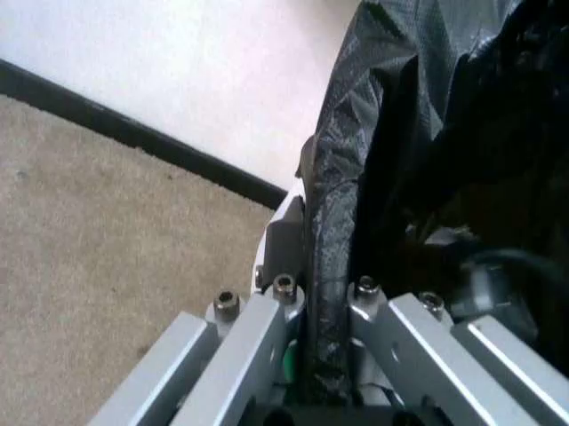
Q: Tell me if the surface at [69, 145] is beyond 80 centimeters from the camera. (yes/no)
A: No
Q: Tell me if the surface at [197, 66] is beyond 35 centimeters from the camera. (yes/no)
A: Yes
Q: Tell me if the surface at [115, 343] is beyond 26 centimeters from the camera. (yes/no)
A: Yes
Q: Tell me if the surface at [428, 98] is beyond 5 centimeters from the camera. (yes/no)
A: Yes
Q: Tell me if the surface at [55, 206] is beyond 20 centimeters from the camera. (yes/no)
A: Yes
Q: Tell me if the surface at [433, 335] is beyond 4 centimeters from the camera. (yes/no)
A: Yes
